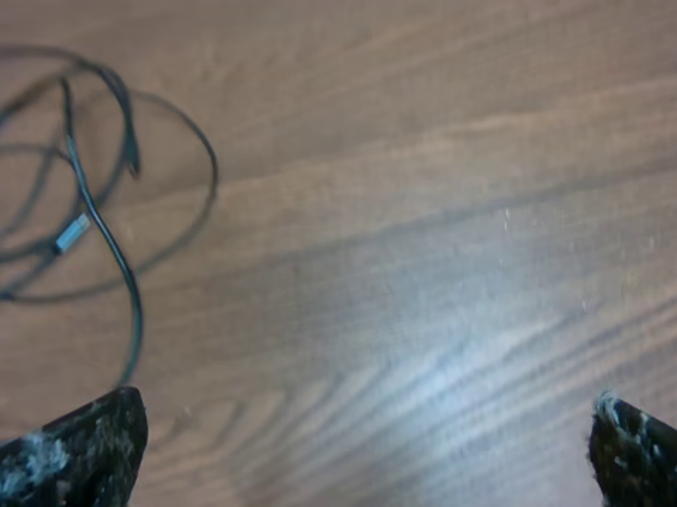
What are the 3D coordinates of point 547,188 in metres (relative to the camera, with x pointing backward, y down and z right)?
(-0.321, -0.048, 0.152)

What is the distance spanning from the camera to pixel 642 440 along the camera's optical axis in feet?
0.241

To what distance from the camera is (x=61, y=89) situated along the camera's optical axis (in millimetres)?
414

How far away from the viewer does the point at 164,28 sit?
17.06 inches

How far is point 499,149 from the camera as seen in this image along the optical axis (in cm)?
33.8

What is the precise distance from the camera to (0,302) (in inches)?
13.13

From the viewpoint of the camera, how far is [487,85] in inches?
14.37

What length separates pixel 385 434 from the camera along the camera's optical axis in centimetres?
26.7

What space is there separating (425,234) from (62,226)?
0.267 m

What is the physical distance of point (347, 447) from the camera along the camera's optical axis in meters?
0.267

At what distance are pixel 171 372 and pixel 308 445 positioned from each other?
0.327 ft

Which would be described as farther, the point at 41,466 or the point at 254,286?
the point at 254,286

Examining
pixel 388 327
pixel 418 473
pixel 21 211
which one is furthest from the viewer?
pixel 21 211

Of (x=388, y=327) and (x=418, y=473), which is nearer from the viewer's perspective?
(x=418, y=473)

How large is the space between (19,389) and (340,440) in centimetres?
20.9

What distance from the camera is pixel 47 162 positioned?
380 mm

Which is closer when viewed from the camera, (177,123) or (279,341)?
(279,341)

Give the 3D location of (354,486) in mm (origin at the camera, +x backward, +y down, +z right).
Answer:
(-258, 132, 10)

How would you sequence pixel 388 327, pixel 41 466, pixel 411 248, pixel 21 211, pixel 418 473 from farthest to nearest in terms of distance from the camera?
1. pixel 21 211
2. pixel 411 248
3. pixel 388 327
4. pixel 418 473
5. pixel 41 466

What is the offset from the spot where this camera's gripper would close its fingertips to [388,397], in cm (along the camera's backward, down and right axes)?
(-18.1, 5.4, 2.4)

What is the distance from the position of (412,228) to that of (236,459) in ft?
0.604

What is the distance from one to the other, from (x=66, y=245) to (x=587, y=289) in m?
0.365

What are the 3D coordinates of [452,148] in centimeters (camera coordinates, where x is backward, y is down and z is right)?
(-34.4, -8.0, 8.7)

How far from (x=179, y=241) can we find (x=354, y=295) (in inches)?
5.25

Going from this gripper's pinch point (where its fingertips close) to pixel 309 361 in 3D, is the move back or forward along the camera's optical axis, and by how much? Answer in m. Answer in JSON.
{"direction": "forward", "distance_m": 0.196}

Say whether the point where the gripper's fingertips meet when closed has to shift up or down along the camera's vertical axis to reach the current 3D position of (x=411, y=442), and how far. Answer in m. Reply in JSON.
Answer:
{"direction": "down", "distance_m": 0.077}

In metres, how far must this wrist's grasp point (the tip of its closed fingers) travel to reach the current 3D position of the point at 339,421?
0.191
